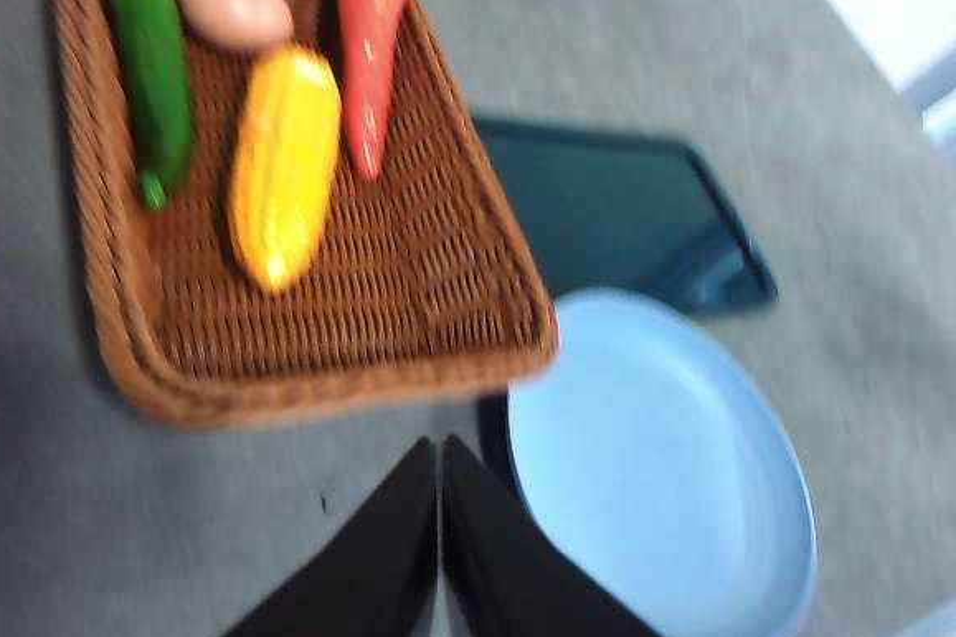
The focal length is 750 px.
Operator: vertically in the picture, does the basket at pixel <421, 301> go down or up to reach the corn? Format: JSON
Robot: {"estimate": "up"}
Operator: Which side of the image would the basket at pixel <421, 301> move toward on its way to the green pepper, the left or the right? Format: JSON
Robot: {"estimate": "left"}
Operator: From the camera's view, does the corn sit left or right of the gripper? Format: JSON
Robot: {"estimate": "left"}
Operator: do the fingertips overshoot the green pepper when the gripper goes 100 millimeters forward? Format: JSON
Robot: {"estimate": false}
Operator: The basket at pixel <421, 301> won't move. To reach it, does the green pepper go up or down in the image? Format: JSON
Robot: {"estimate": "down"}
